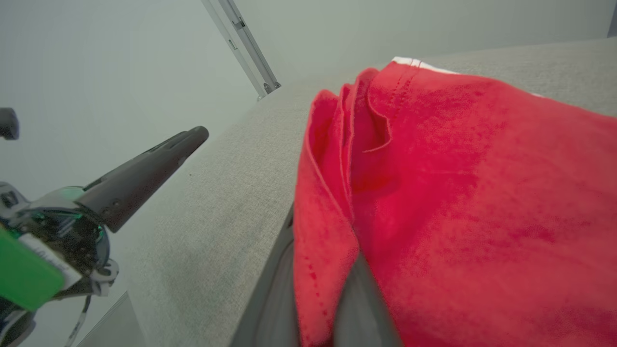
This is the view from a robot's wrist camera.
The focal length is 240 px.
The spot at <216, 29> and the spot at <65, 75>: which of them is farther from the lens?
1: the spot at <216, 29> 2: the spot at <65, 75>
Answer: 1
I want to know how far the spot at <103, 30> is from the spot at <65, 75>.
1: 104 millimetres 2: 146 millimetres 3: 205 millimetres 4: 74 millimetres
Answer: 2
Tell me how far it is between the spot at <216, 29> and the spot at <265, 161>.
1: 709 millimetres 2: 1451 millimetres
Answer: 1
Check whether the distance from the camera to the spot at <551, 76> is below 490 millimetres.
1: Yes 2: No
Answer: 1
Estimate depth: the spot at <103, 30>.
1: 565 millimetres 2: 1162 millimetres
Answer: 1
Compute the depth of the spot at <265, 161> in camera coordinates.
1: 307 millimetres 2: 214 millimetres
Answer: 1
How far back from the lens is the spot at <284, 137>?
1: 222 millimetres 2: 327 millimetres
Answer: 2
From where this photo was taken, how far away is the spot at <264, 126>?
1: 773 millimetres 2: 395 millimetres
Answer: 2
